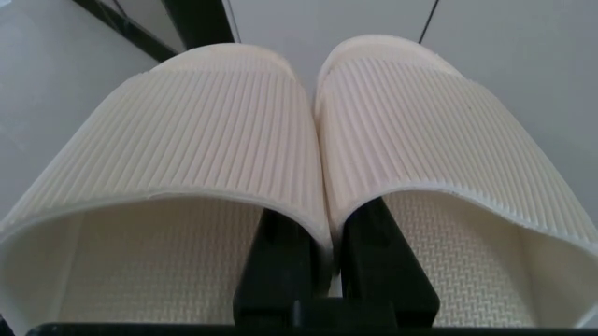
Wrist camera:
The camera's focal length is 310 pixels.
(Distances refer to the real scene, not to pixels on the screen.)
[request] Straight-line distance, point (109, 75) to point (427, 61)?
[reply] 40.6 in.
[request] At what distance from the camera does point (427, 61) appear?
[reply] 6.7 in.
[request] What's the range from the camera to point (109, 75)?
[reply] 36.8 in.
